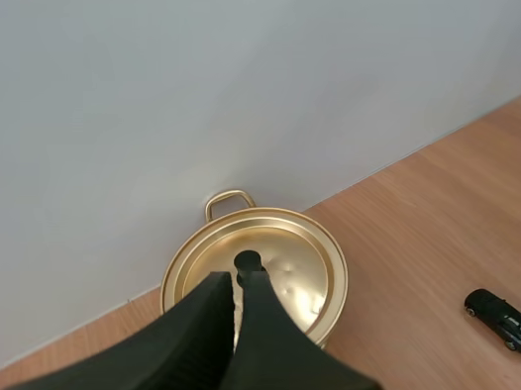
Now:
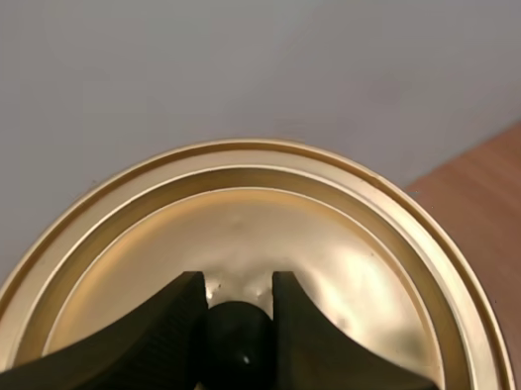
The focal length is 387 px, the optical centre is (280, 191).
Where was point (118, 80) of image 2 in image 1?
[151, 52]
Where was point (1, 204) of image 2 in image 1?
[71, 131]
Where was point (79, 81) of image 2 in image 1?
[128, 50]
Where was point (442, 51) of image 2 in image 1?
[391, 53]
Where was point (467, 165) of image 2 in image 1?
[431, 156]
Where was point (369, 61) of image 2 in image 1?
[330, 55]
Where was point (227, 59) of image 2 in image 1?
[223, 44]
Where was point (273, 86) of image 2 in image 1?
[257, 67]
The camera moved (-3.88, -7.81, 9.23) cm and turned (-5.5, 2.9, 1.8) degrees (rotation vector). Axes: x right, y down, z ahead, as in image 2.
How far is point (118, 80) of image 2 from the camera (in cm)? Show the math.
In image 1: (151, 52)
Lens distortion: small
Without the rotation = (151, 52) rotated by (5.5, -2.9, -1.8) degrees = (118, 10)
Shift in y = 10 - 80 = -70 px
Pixels from centre = 10 - 191 = -181 px
Depth = (focal length * move down - pixels from centre * move ahead) / shift = (387 * (-7.81) - (-181) * 9.23) / (-70) = (-3022.47 - (-1670.63)) / (-70) = -1351.84 / (-70) = 19.3 cm
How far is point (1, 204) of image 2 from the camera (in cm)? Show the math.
In image 1: (71, 131)
Lens distortion: small
Without the rotation = (71, 131) rotated by (5.5, -2.9, -1.8) degrees = (38, 97)
Shift in y = 97 - 204 = -107 px
Pixels from centre = 97 - 191 = -94 px
Depth = (focal length * move down - pixels from centre * move ahead) / shift = (387 * (-7.81) - (-94) * 9.23) / (-107) = (-3022.47 - (-867.62)) / (-107) = -2154.85 / (-107) = 20.1 cm
